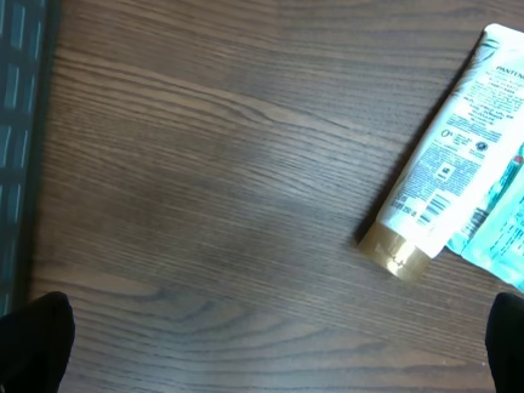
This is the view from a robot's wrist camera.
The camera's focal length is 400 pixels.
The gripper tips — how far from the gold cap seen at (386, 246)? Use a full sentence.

Measured from the fingertips, the gold cap seen at (386, 246) is 199 mm away.

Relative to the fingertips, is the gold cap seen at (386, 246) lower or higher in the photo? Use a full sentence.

The gold cap seen at (386, 246) is higher in the photo.

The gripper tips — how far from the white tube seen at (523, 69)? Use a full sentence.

Measured from the fingertips, the white tube seen at (523, 69) is 291 mm away.

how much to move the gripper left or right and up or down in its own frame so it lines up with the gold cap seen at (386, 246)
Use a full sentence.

In the gripper frame, pointing the fingers straight at the gold cap seen at (386, 246) calls for a shift of 80 mm right and 94 mm down.

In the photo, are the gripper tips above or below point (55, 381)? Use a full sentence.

The gripper tips appear above point (55, 381) in the photo.

